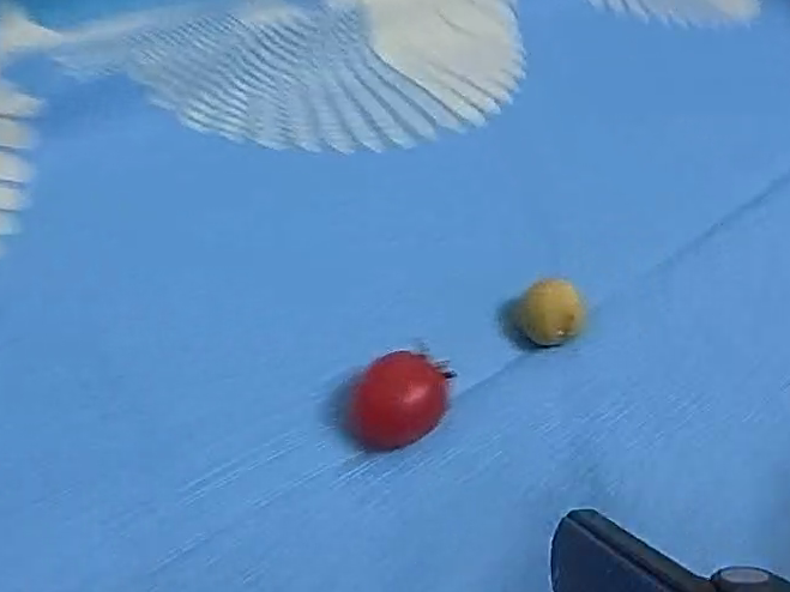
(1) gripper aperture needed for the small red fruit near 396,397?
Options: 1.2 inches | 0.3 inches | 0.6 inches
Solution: 1.2 inches
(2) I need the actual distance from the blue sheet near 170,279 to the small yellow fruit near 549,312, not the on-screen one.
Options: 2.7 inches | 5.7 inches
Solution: 5.7 inches
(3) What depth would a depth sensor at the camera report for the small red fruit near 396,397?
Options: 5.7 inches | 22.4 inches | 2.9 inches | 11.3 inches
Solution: 11.3 inches
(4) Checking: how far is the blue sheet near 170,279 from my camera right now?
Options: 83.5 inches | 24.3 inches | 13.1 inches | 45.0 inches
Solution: 13.1 inches
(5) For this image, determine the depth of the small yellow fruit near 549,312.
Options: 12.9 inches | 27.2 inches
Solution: 12.9 inches
